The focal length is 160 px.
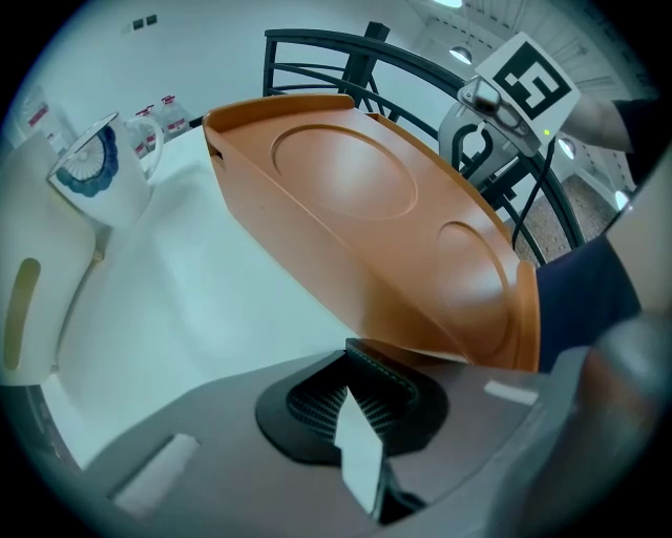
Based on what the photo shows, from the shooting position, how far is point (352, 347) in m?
0.089

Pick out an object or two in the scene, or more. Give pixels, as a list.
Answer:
- lid (378, 225)

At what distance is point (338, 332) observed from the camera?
4.30 inches
